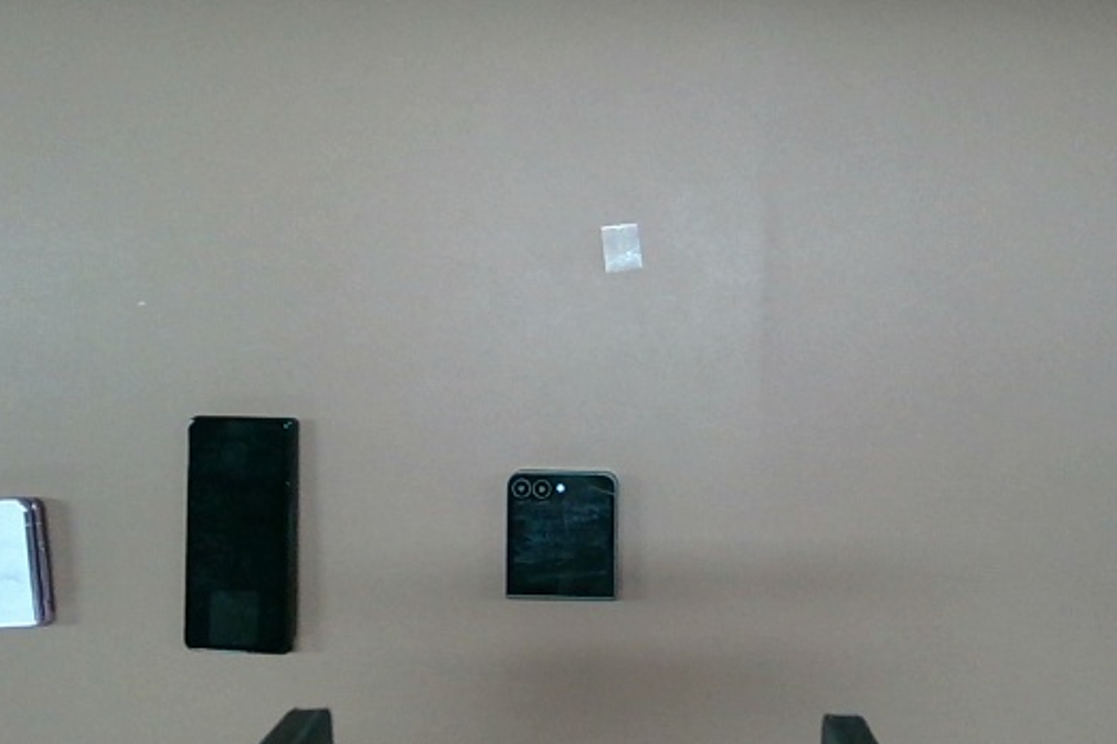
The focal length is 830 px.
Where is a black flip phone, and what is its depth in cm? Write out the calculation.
Location: (244, 459)
Edge pixels: (239, 649), (243, 418)
Apparent size = sqrt((243 - 239)**2 + (649 - 418)**2) = 231 px
Actual size ~ 15.5 cm
Depth = focal length * actual size / apparent size = 830 * 15.5 / 231 = 55.7 cm
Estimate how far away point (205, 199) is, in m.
0.545
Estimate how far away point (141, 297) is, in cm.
55.0
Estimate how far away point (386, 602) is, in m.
0.554
